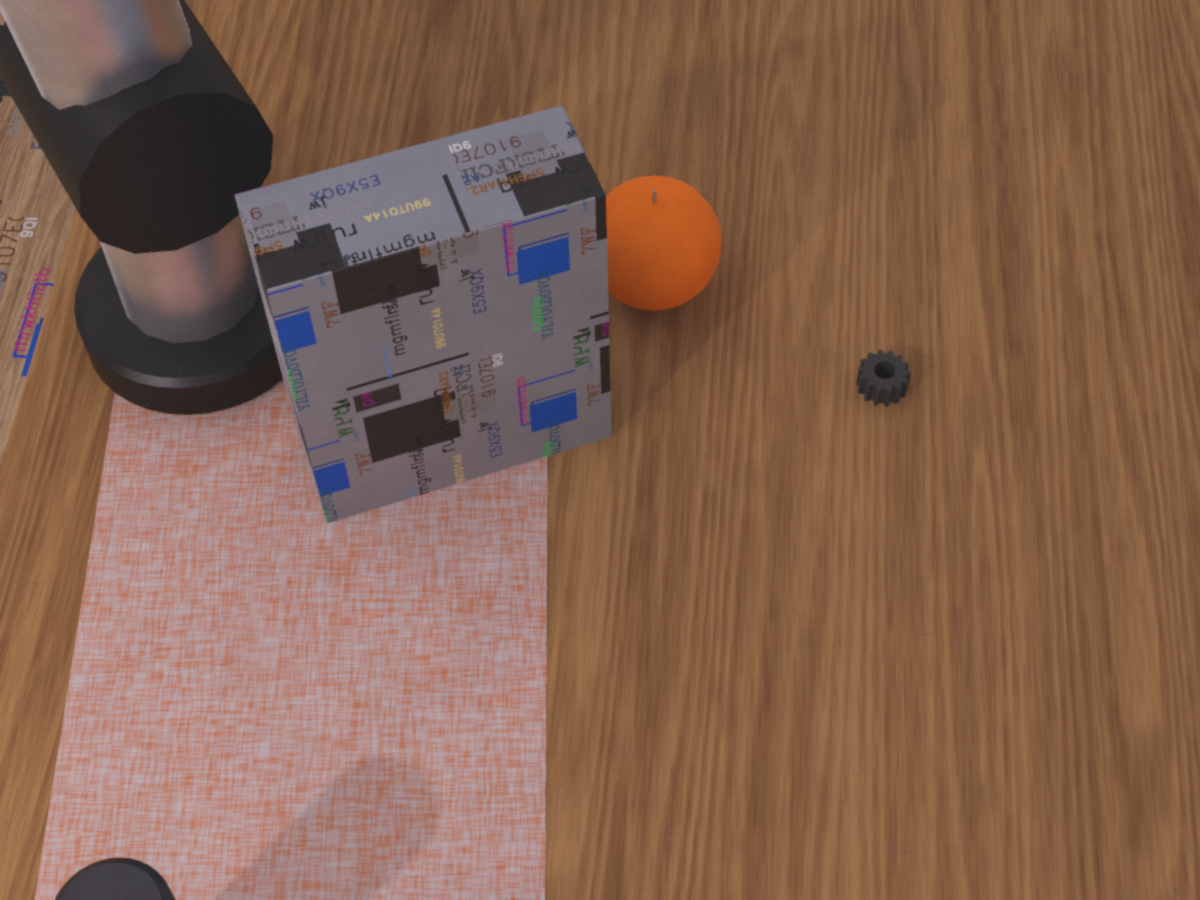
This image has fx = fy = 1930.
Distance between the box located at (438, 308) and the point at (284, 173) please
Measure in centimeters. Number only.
31.1
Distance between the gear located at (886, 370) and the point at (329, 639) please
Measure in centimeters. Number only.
35.6
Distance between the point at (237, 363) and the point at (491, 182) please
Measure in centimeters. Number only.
23.6
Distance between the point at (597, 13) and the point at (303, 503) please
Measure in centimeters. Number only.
42.3
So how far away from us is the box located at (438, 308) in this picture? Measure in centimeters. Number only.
95.8
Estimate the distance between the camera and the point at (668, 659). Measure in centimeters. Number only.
102.8
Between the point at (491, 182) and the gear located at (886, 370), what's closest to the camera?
point at (491, 182)
